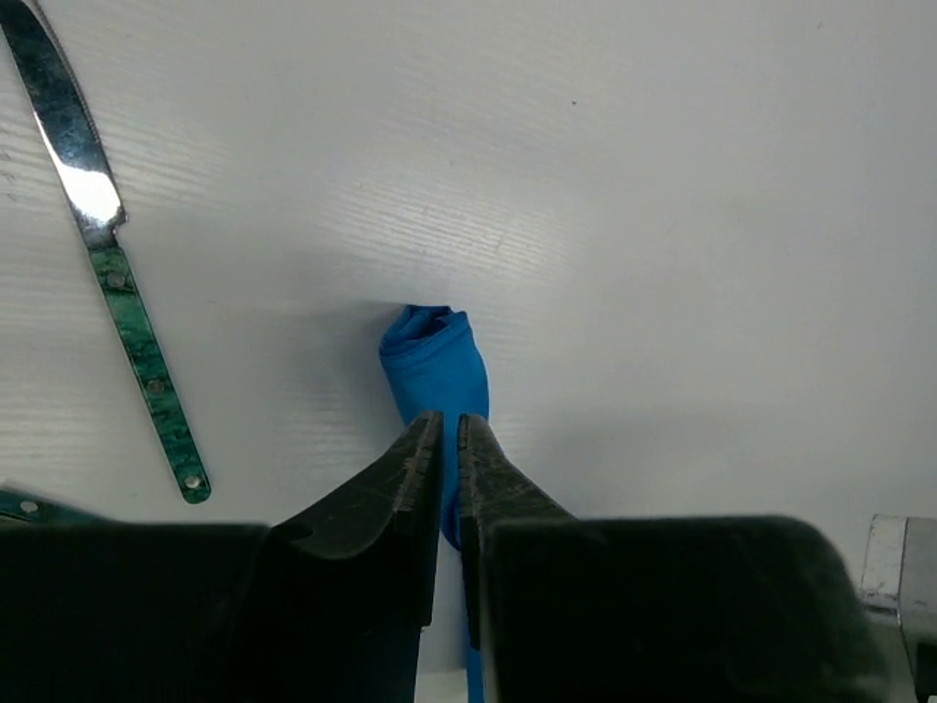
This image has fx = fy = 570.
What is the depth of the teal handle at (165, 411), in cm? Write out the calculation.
Real size: about 11.7 cm
Endpoints: (105, 249), (199, 501)
Size in pixels = sqrt((199 - 105)^2 + (501 - 249)^2) = 269 px
Distance from the camera = focal length * real size / size in pixels = 570 * 11.7 / 269 = 24.8 cm
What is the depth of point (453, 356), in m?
0.280
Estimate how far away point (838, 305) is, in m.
0.477
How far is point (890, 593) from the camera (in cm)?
15.8
